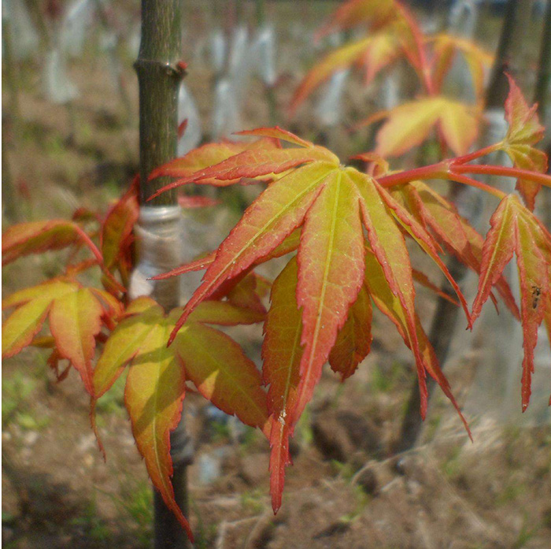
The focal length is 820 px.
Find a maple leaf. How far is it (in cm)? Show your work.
Location: (316, 273)
Endpoints: (275, 506), (325, 150)
Size in pixels = √((325 - 275)² + (506 - 150)²) = 359 px
True size ≈ 7.4 cm
Distance from the camera = focal length · true size / size in pixels = 820 · 7.4 / 359 = 16.9 cm
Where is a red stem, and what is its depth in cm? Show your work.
Location: (437, 173)
Endpoints: (377, 179), (550, 178)
Size in pixels = √((550 - 377)² + (179 - 178)²) = 173 px
True size ≈ 3.9 cm
Distance from the camera = focal length · true size / size in pixels = 820 · 3.9 / 173 = 18.5 cm
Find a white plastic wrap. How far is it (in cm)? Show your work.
Location: (157, 254)
Endpoints: (156, 300), (161, 206)
Size in pixels = √((161 - 156)² + (300 - 206)²) = 94 px
True size ≈ 2.5 cm
Distance from the camera = focal length · true size / size in pixels = 820 · 2.5 / 94 = 21.8 cm
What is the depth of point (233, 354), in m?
0.196
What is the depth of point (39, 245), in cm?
22.9
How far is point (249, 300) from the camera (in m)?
0.213
